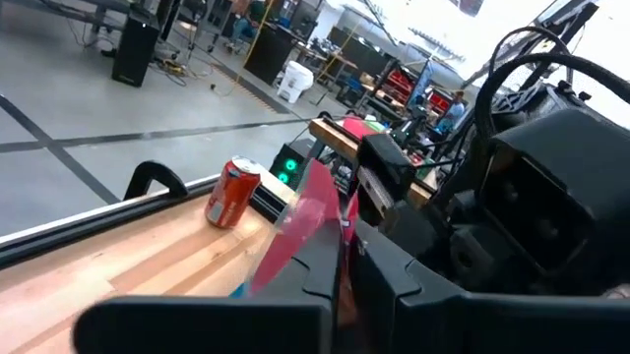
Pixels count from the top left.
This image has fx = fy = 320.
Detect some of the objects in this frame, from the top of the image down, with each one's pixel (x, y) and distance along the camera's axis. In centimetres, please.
black computer tower: [141, 31]; 272.4 cm
black cabinet: [268, 57]; 527.3 cm
white bucket: [297, 78]; 507.3 cm
black speaker: [288, 164]; 222.6 cm
red soda can: [240, 176]; 53.1 cm

